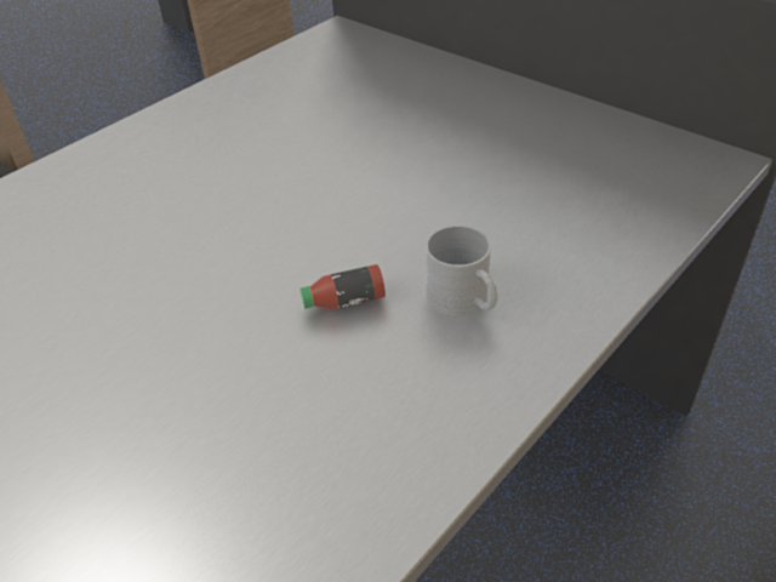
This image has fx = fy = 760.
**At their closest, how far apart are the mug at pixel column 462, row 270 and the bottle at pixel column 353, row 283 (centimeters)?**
5.7 cm

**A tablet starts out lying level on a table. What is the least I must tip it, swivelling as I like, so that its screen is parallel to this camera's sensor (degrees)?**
47 degrees

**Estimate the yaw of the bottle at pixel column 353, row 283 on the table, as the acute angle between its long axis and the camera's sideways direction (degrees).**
16 degrees

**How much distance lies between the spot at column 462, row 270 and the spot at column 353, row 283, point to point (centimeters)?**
15.0 cm

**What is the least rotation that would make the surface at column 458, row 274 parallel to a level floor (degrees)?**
90 degrees

